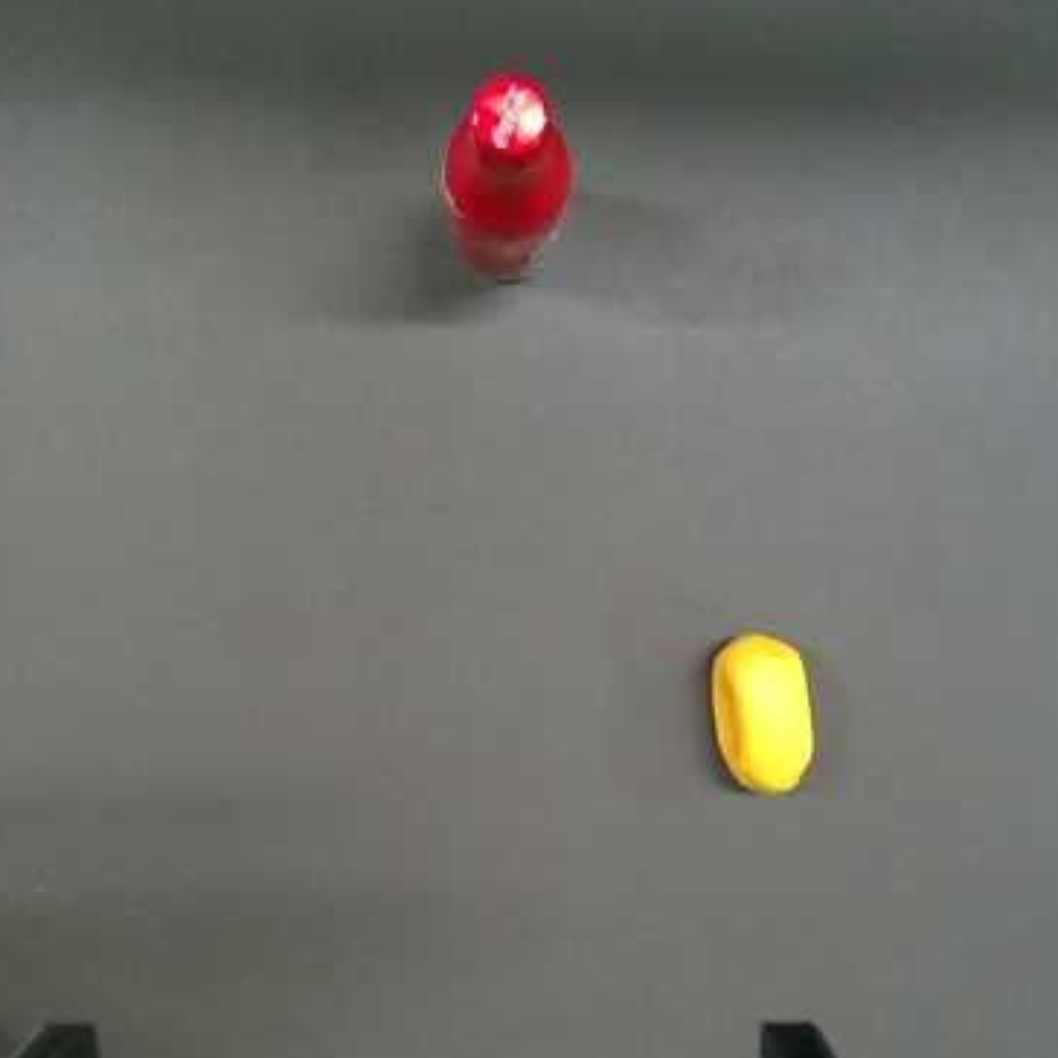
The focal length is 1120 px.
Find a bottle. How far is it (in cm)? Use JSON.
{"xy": [510, 158], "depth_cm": 39.1}
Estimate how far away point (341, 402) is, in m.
0.566
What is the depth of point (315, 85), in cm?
54.0
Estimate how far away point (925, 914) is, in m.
0.614
